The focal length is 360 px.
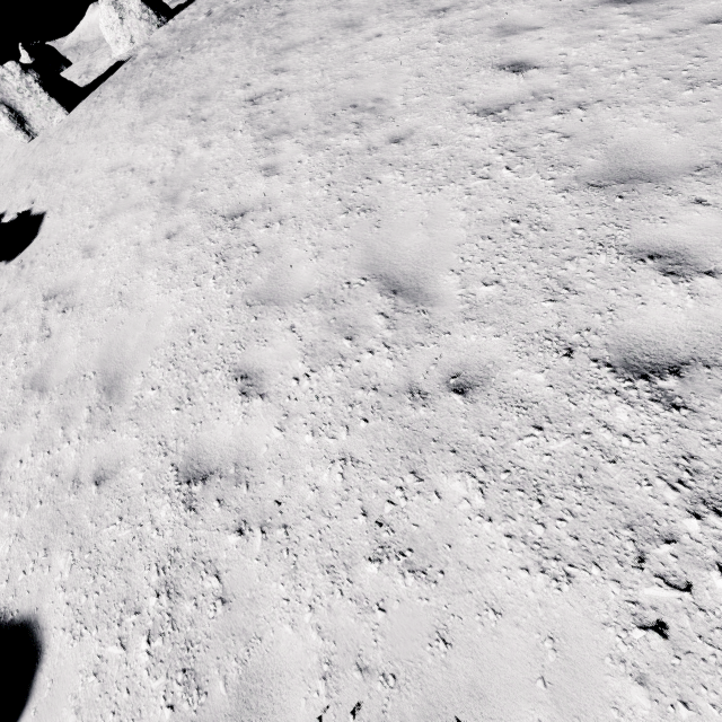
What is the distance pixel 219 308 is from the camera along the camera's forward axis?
487 centimetres

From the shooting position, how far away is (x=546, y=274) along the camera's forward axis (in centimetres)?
343

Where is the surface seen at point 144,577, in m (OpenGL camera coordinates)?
(-2.00, -2.00, -3.35)

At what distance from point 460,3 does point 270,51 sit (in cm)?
503

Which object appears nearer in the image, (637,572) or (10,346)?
(637,572)

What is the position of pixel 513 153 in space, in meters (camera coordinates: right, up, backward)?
(1.87, 2.53, -4.41)

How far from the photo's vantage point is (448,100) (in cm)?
549

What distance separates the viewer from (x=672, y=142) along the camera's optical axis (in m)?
3.75

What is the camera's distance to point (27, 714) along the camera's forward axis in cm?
313

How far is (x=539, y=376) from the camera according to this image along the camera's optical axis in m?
2.98

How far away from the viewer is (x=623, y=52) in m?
4.78

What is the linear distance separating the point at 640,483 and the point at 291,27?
12.9m

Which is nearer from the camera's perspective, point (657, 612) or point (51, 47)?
point (657, 612)

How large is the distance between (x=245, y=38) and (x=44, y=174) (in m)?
7.48

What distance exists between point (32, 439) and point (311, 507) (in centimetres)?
455

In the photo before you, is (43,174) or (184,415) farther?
(43,174)

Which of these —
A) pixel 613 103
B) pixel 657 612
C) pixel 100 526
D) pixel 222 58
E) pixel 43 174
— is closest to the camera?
pixel 657 612

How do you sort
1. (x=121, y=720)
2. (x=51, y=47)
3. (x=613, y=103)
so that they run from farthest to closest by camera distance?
(x=51, y=47)
(x=613, y=103)
(x=121, y=720)

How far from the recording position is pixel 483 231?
13.0ft

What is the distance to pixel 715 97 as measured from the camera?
3.89m

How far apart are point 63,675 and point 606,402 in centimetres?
512

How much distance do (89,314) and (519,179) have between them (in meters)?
6.78

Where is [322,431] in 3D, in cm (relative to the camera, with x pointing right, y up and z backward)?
(-37, -67, -342)
